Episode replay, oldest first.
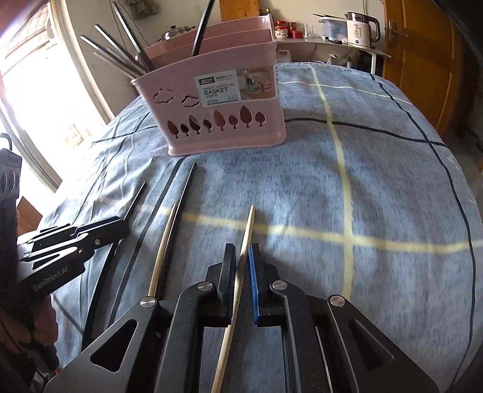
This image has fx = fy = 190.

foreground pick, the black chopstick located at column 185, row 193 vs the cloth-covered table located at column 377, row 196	cloth-covered table
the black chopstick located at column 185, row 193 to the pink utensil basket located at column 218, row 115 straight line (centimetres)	8.5
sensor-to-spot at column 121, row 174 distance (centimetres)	21.7
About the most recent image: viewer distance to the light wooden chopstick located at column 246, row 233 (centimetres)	13.4
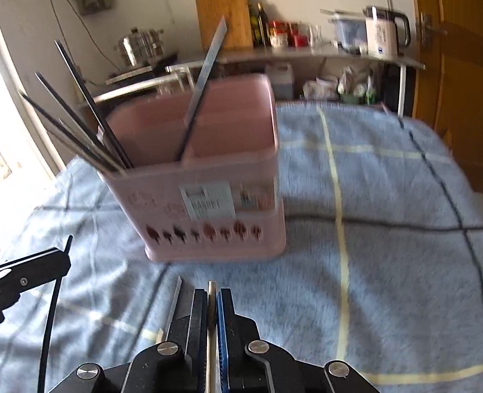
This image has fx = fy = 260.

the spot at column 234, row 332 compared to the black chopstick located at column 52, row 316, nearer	spot at column 234, row 332
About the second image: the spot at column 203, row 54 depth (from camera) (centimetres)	130.0
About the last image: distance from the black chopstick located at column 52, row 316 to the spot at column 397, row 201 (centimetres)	41.6
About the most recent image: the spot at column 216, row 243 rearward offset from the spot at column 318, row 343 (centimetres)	7.0
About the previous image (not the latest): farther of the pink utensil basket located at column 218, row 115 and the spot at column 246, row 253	pink utensil basket located at column 218, row 115
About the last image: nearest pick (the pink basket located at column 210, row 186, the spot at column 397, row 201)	pink basket located at column 210, row 186
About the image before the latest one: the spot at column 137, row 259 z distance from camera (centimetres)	14.0
